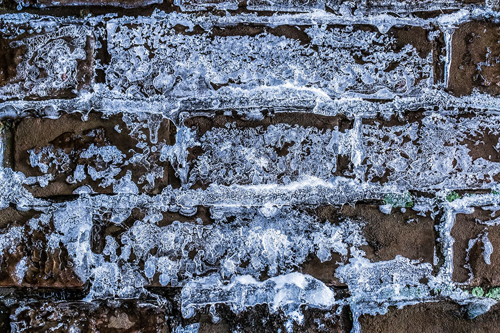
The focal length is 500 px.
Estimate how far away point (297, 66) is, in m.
0.34
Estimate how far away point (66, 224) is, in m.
0.34
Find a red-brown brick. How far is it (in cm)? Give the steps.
Location: (85, 155)
Endpoints: (14, 150), (168, 163)
Span in pixels = √((168 − 14)² + (163 − 150)²) = 155 px
True span ≈ 10.3 cm
Depth = focal length × true span ÷ span in pixels = 500 × 10.3 ÷ 155 = 33.2 cm
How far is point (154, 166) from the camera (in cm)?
33.7
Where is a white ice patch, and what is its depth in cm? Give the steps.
Location: (258, 294)
Endpoints: (181, 294), (334, 294)
Span in pixels = 334 − 181 = 153 px
True span ≈ 10.2 cm
Depth = focal length × true span ÷ span in pixels = 500 × 10.2 ÷ 153 = 33.3 cm
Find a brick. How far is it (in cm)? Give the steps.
Location: (266, 60)
Endpoints: (111, 57), (432, 62)
Span in pixels = √((432 − 111)² + (62 − 57)²) = 321 px
True span ≈ 21.7 cm
Depth = focal length × true span ÷ span in pixels = 500 × 21.7 ÷ 321 = 33.8 cm
